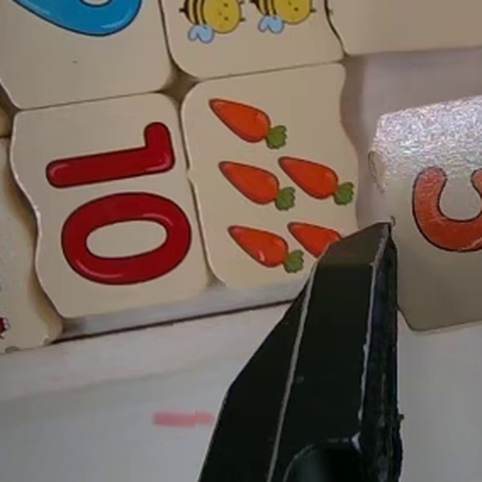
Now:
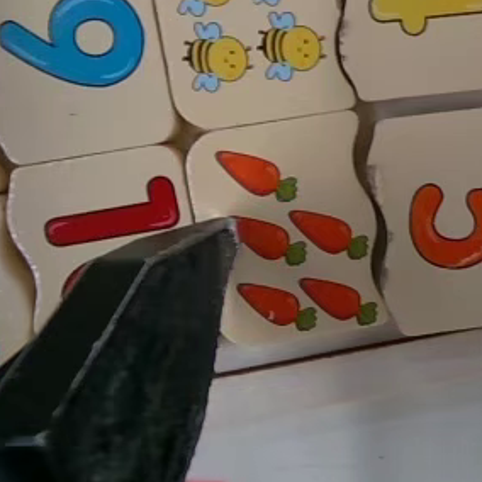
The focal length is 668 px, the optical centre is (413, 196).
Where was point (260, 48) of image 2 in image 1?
[253, 1]
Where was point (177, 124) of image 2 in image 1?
[173, 73]
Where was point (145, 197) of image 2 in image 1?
[141, 142]
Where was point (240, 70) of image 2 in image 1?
[233, 22]
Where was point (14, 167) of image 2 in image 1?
[17, 111]
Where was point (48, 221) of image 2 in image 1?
[49, 163]
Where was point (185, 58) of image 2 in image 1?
[181, 10]
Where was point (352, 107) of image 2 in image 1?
[339, 60]
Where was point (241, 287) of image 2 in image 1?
[232, 230]
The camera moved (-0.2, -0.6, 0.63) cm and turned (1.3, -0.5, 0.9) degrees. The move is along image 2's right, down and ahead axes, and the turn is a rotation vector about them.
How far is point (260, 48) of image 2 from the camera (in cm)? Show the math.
Match in image 1: (253, 1)
Lens distortion: small
Corrected for the turn = (253, 1) rotated by (-1.3, 0.5, -0.9) degrees = (257, 20)
Parallax in y = 20 - 48 = -28 px
Pixels from centre = 20 - 196 = -176 px
Depth = (focal length · move down - pixels from centre · move ahead) / parallax = (668 · (-0.6) - (-176) · 0.63) / (-28) = (-400.8 - (-110.88)) / (-28) = -289.92 / (-28) = 10.4 cm
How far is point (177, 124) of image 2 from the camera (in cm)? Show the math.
Match in image 1: (173, 73)
Lens distortion: small
Corrected for the turn = (173, 73) rotated by (-1.3, 0.5, -0.9) degrees = (179, 93)
Parallax in y = 93 - 124 = -31 px
Pixels from centre = 93 - 196 = -103 px
Depth = (focal length · move down - pixels from centre · move ahead) / parallax = (668 · (-0.6) - (-103) · 0.63) / (-31) = (-400.8 - (-64.89)) / (-31) = -335.91 / (-31) = 10.8 cm
